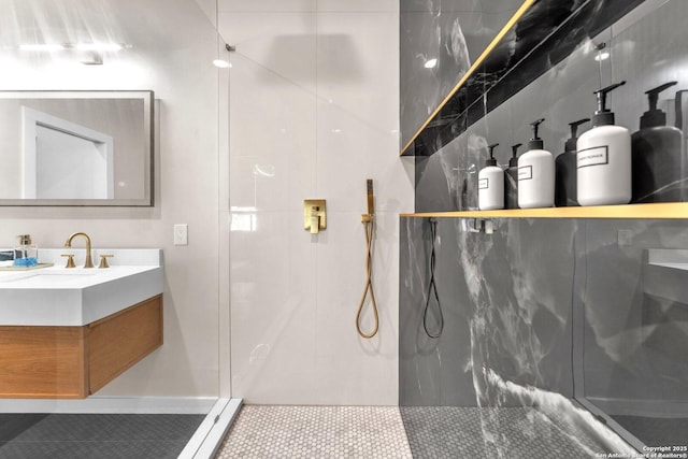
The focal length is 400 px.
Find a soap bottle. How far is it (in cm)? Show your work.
Pixel: (604, 158)
Edges: (602, 204), (607, 86)
Span in pixels = sqrt((607 - 602)^2 + (204 - 86)^2) = 118 px
True span ≈ 20.1 cm
Depth = focal length * true span / span in pixels = 400 * 20.1 / 118 = 68.1 cm
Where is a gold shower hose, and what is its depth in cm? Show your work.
Pixel: (369, 277)
Edges: (367, 338), (369, 214)
Span in pixels = sqrt((369 - 367)^2 + (338 - 214)^2) = 124 px
True span ≈ 70.4 cm
Depth = focal length * true span / span in pixels = 400 * 70.4 / 124 = 227.1 cm
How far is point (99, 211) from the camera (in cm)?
165.0
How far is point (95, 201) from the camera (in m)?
1.63
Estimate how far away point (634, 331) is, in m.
0.74
